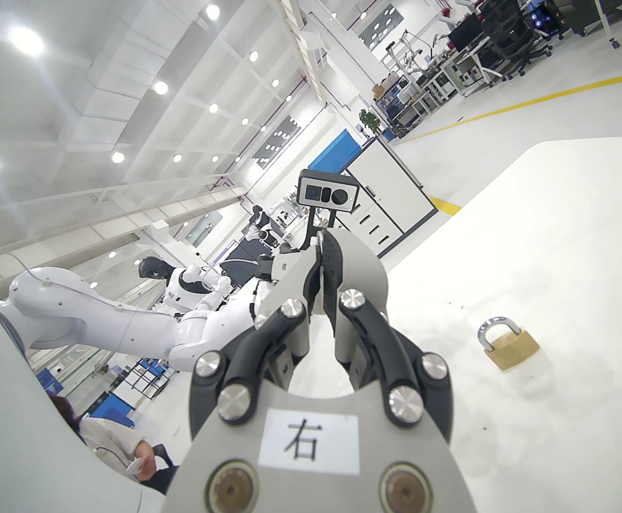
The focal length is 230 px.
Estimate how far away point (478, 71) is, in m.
3.881
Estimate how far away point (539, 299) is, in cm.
25.2
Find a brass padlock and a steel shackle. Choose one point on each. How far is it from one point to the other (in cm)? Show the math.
Brass padlock: at (512, 348), depth ≈ 21.9 cm
Steel shackle: at (493, 321), depth ≈ 22.1 cm
Gap across the image ≈ 3.4 cm
Depth gap = 22.1 − 21.9 = 0.2 cm
Distance = √(gap across the image² + depth gap²) = √(3.4² + 0.2²) = 3.4 cm
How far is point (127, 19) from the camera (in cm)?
224.1
